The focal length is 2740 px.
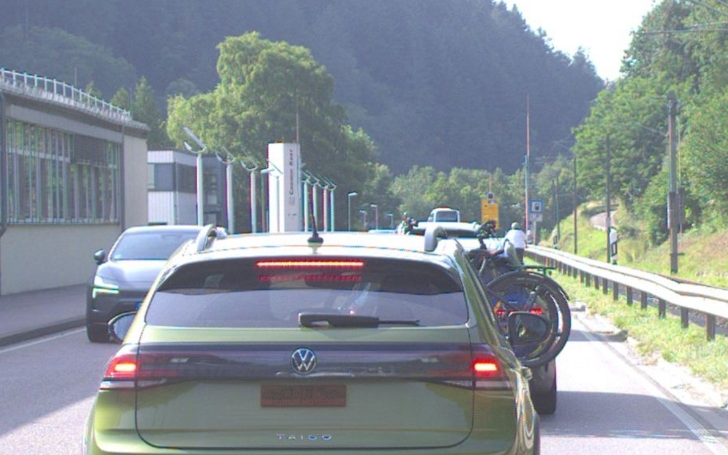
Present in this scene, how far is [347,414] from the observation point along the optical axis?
9.38m

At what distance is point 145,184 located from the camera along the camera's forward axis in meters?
74.4

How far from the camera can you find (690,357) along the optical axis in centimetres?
3077

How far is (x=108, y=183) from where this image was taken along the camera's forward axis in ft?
223

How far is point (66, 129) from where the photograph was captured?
201 ft
